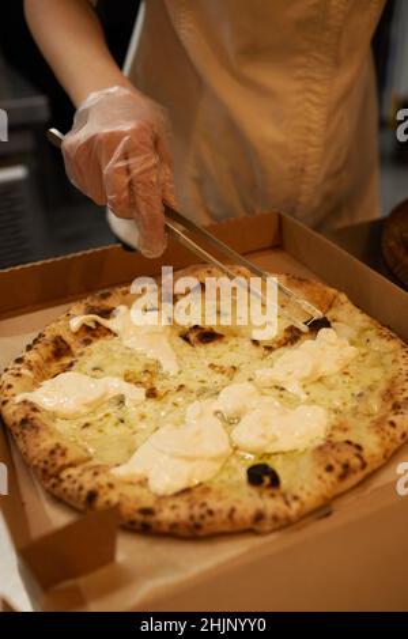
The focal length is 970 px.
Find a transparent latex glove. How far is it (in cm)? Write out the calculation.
Location: (123, 159)
Edge pixels: (98, 91), (157, 256)
Apparent size = sqrt((157 - 98)**2 + (256 - 91)**2) = 175 px
Actual size ~ 14.3 cm
Depth = focal length * actual size / apparent size = 970 * 14.3 / 175 = 79.3 cm
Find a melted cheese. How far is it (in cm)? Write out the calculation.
Location: (80, 393)
Edge pixels: (17, 397), (143, 389)
Apparent size = sqrt((143 - 17)**2 + (397 - 389)**2) = 126 px
Actual size ~ 9.8 cm
Depth = focal length * actual size / apparent size = 970 * 9.8 / 126 = 75.4 cm
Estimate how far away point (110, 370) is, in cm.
78.8
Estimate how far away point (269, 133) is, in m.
0.956
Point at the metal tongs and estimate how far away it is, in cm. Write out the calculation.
Location: (222, 248)
Edge pixels: (48, 131), (317, 318)
Apparent size = sqrt((317 - 48)**2 + (318 - 131)**2) = 328 px
Actual size ~ 27.6 cm
Depth = focal length * actual size / apparent size = 970 * 27.6 / 328 = 81.6 cm
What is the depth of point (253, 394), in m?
0.747
